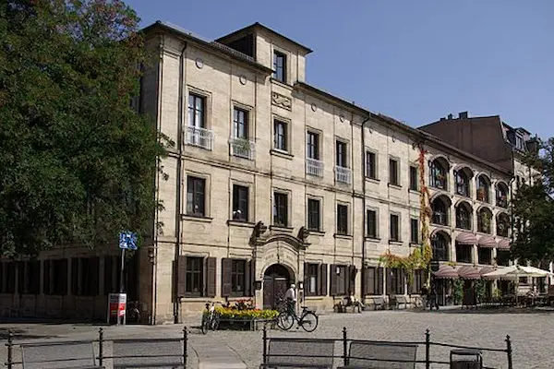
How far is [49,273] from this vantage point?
3164 cm

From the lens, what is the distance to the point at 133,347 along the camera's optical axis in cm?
1134

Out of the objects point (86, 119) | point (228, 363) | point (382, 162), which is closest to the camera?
point (228, 363)

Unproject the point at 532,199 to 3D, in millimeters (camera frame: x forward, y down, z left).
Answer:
(42156, 932, -15613)

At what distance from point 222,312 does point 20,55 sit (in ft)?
34.1

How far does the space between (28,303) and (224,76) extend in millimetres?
14434

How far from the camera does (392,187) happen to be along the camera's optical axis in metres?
41.1

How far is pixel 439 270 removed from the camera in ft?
146

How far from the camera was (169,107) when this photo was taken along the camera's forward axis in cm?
2725

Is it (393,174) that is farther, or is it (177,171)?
(393,174)

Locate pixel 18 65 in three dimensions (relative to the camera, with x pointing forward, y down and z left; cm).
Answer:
(1856, -320, 695)

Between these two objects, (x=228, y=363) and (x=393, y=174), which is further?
(x=393, y=174)

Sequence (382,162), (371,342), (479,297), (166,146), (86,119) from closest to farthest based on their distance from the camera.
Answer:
1. (371,342)
2. (86,119)
3. (166,146)
4. (382,162)
5. (479,297)

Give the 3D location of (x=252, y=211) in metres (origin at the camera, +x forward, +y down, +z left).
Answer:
(30.69, 1.21, 1.09)

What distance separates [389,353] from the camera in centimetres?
1108

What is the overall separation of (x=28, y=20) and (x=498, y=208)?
44247mm

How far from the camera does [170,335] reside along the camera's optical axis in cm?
2119

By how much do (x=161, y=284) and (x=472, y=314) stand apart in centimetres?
1700

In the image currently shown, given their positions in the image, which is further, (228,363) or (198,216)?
(198,216)

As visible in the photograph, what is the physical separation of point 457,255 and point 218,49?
89.6 ft

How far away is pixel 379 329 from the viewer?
24.0 metres

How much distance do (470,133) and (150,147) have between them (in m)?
44.9

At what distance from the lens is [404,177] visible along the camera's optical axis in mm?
42406
